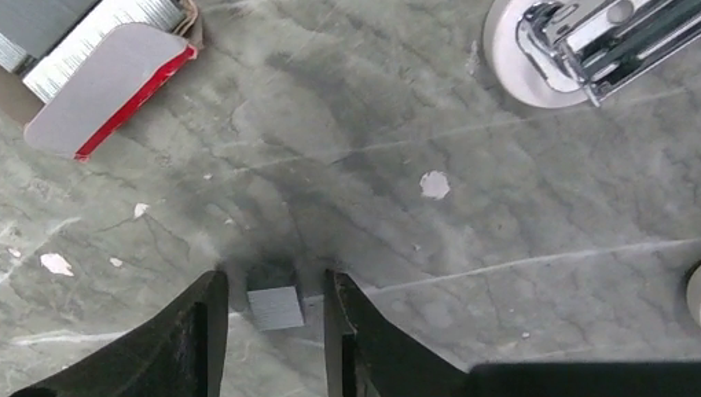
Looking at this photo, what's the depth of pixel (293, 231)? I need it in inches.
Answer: Roughly 5.6 inches.
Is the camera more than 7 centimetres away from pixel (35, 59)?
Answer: Yes
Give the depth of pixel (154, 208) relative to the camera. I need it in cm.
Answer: Approximately 13.7 centimetres.
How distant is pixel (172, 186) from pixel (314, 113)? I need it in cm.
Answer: About 3.7 centimetres.
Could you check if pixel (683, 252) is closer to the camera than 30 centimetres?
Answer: Yes
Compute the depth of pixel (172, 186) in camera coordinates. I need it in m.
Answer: The depth is 0.134 metres.
